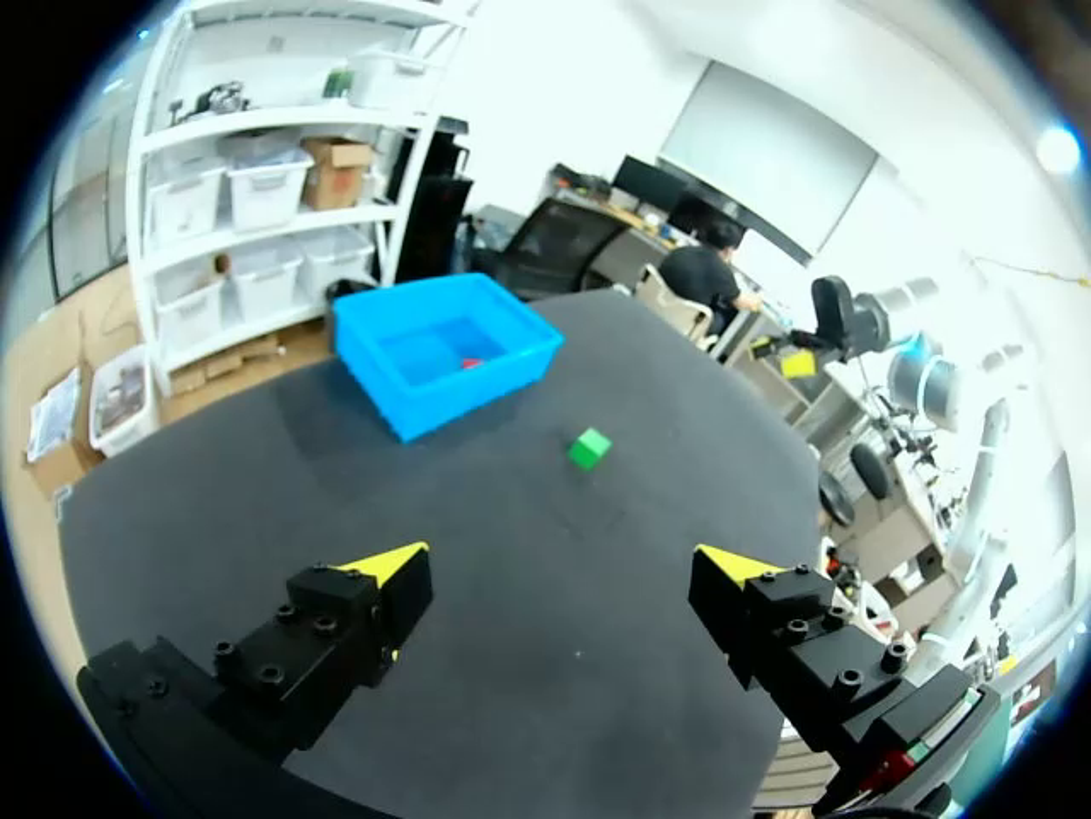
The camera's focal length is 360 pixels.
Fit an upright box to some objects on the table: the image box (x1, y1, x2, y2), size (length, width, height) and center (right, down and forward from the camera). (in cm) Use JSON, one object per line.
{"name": "green cube", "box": [568, 428, 612, 471], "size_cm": [3.1, 2.9, 2.8], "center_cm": [4.7, 4.7, 39.9]}

